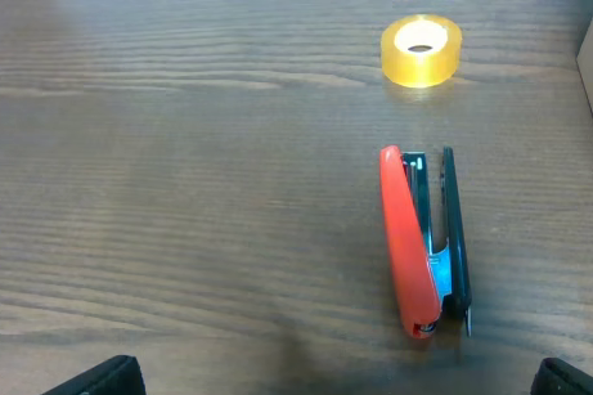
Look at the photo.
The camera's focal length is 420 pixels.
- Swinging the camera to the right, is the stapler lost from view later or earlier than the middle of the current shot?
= later
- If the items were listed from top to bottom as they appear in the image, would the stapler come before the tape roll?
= no
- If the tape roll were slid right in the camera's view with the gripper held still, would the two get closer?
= no
